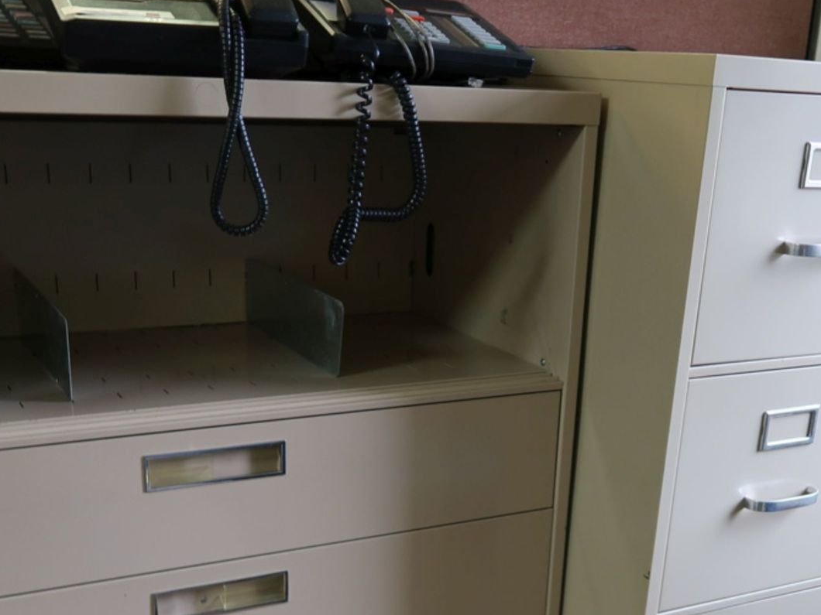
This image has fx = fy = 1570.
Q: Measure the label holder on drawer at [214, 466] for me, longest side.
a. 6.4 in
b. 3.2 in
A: a.
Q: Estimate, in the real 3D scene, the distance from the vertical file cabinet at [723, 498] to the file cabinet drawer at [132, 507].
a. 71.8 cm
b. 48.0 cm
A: a.
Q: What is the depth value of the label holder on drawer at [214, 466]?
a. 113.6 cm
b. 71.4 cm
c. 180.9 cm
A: c.
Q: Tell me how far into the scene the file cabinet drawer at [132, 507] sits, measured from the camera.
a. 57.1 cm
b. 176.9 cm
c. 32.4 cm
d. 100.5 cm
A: b.
